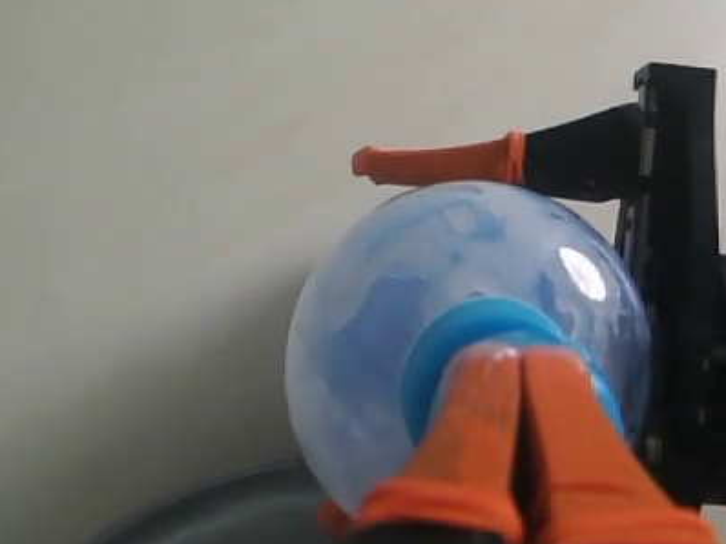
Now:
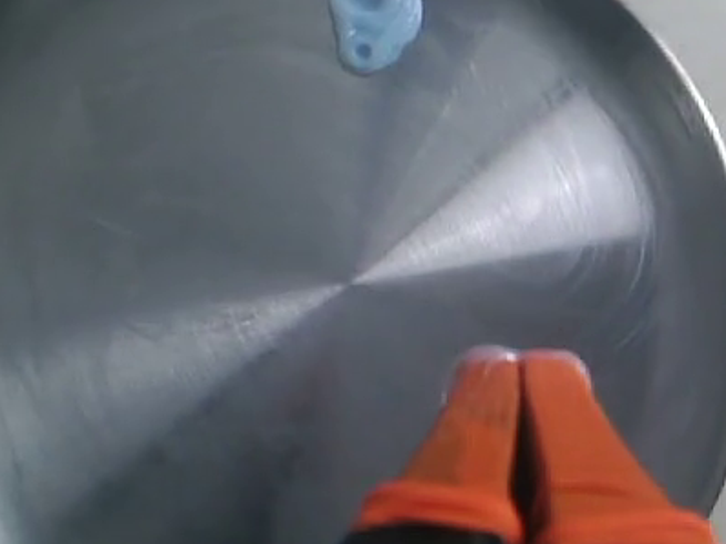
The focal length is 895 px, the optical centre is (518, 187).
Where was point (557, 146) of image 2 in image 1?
out of view
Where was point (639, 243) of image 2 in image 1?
out of view
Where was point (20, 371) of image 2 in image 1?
out of view
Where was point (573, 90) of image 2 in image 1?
out of view
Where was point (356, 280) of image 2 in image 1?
out of view
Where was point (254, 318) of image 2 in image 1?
out of view
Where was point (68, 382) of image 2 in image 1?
out of view
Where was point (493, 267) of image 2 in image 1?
out of view
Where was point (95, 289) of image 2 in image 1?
out of view
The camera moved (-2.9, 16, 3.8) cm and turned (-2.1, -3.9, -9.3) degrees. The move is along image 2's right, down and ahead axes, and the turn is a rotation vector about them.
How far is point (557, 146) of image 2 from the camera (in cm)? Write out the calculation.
In image 1: out of view, so can't triangulate
Depth ≈ 30.1 cm
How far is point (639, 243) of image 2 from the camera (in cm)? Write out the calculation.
In image 1: out of view, so can't triangulate
Depth ≈ 30.2 cm
